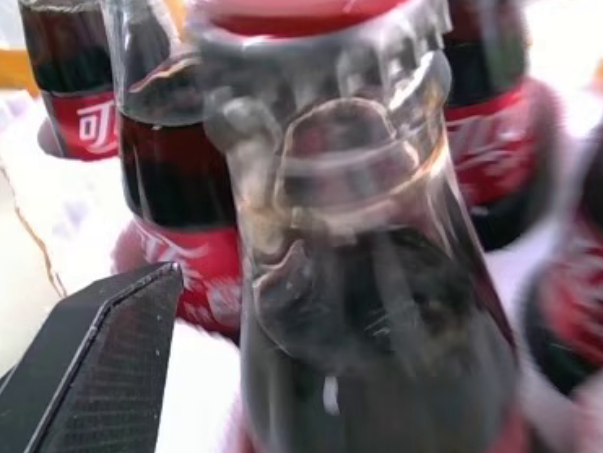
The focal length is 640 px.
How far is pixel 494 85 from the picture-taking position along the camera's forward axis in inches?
7.07

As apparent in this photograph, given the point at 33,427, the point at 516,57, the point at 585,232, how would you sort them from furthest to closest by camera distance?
the point at 516,57, the point at 585,232, the point at 33,427

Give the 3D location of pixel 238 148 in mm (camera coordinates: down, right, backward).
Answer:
(-11, -9, -89)

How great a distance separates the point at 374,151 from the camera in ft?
0.282

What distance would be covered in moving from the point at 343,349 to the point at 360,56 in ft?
0.141

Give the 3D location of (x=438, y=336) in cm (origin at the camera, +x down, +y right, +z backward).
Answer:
(1.7, 2.1, -9.8)

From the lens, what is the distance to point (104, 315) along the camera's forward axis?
0.077 metres

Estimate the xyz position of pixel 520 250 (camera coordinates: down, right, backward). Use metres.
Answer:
(0.007, 0.065, -0.189)

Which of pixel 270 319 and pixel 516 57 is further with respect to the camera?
pixel 516 57

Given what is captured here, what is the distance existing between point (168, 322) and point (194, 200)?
6.9 cm

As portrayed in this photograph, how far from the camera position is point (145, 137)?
0.161m

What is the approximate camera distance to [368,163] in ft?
0.283

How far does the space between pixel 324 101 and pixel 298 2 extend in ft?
0.046

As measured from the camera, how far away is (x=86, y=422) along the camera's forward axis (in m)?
0.066

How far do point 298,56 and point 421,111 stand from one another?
0.064 ft

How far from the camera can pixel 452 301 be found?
3.88 inches

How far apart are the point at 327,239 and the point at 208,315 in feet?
0.276

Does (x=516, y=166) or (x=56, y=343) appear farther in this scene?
(x=516, y=166)

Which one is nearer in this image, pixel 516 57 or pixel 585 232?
pixel 585 232

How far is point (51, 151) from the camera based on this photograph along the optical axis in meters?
0.248

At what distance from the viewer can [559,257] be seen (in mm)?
148

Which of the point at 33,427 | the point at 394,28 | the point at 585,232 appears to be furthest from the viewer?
the point at 585,232
